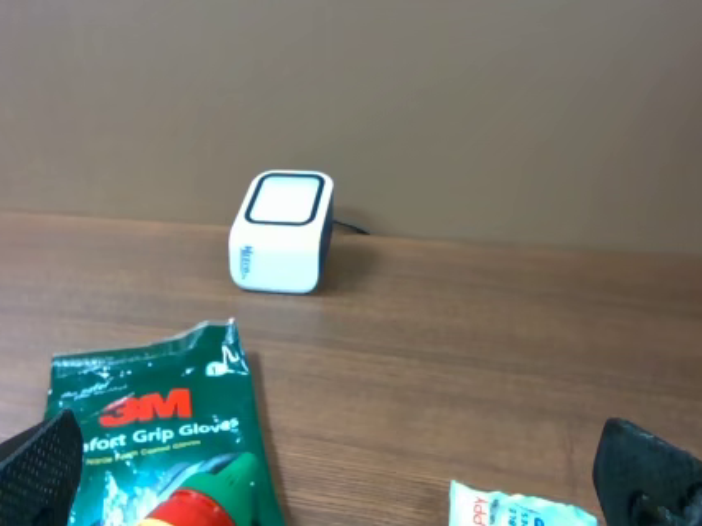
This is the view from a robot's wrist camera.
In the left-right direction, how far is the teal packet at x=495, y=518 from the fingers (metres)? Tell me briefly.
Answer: From here, 0.074 m to the right.
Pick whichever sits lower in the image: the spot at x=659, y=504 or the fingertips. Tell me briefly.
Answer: In the image, the spot at x=659, y=504 appears lower than the fingertips.
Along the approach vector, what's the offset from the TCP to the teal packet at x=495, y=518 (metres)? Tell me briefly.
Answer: Approx. 0.104 m.
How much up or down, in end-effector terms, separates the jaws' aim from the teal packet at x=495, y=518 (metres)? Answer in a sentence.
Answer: Offset is 0.150 m down.
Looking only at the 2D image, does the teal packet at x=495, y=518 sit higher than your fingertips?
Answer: No.
